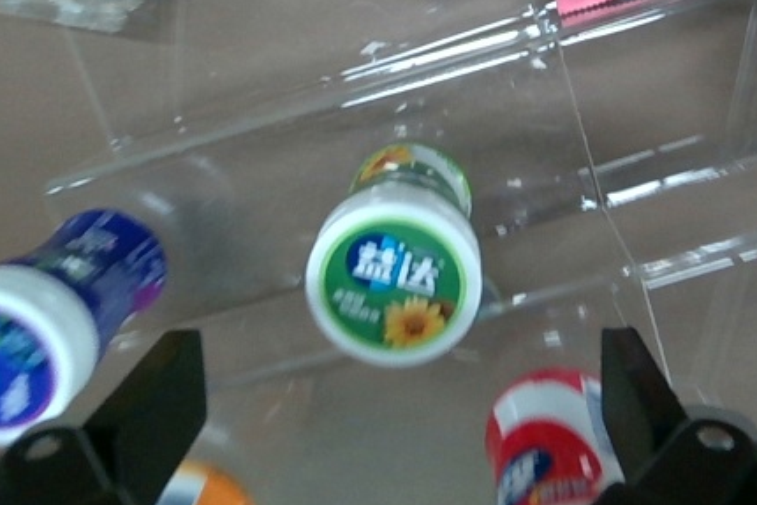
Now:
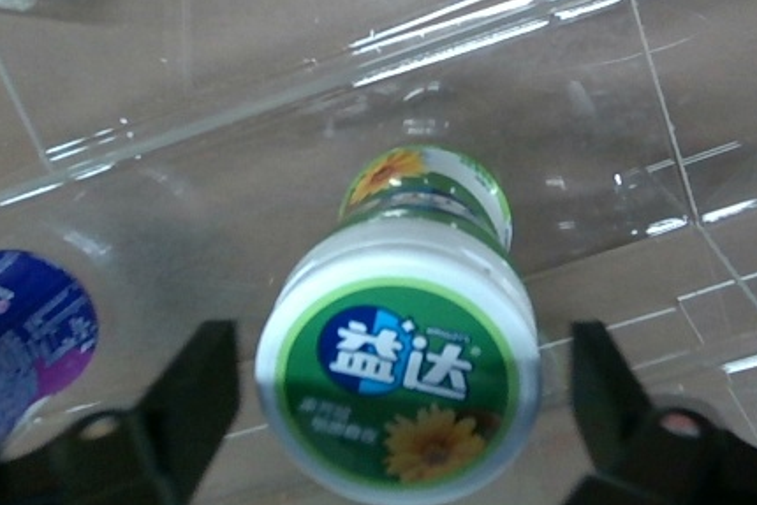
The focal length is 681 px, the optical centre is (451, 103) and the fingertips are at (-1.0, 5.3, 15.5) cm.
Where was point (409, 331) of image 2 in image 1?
[402, 249]
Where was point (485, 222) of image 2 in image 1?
[451, 193]
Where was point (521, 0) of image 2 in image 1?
[486, 41]
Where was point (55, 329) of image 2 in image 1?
[143, 265]
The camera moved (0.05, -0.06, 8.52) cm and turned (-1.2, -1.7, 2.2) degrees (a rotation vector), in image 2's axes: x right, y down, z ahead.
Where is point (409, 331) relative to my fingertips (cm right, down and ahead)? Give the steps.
Same point in image 1: (402, 249)
Lens distortion: small
Corrected for the turn = (402, 249) rotated by (1.2, 1.7, -2.2) degrees = (428, 235)
Parallax in y = 235 - 331 = -96 px
Pixels from centre = 235 - 103 = 132 px
Depth = (focal length * move down - pixels from centre * move ahead) / parallax = (681 * (-0.06) - 132 * 8.52) / (-96) = (-40.86 - 1124.64) / (-96) = -1165.5 / (-96) = 12.1 cm
Right of the camera = (x - centre x) * depth / focal length = (409 - 451) * 12.1 / 681 = -0.7 cm
Down from the camera = (y - centre y) * depth / focal length = (331 - 103) * 12.1 / 681 = 4.1 cm
Offset = (right, down, depth) - fingertips = (-0.7, 4.1, 12.1) - (-1.0, 5.3, 15.5) = (0.3, -1.2, -3.4) cm
If I closed now, would that point be between the fingertips? maybe
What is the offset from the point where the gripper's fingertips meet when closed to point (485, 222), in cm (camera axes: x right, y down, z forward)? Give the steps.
Same point in image 1: (451, 193)
Lens distortion: small
Corrected for the turn = (451, 193) rotated by (1.2, 1.7, -2.2) degrees = (474, 178)
Parallax in y = 178 - 222 = -44 px
Pixels from centre = 178 - 103 = 75 px
Depth = (focal length * move down - pixels from centre * move ahead) / parallax = (681 * (-0.06) - 75 * 8.52) / (-44) = (-40.86 - 639) / (-44) = -679.86 / (-44) = 15.5 cm
Right of the camera = (x - centre x) * depth / focal length = (485 - 451) * 15.5 / 681 = 0.8 cm
Down from the camera = (y - centre y) * depth / focal length = (222 - 103) * 15.5 / 681 = 2.7 cm
Offset = (right, down, depth) - fingertips = (0.8, 2.7, 15.5) - (-1.0, 5.3, 15.5) = (1.8, -2.6, 0.0) cm
If I closed now, would that point be between the fingertips? no
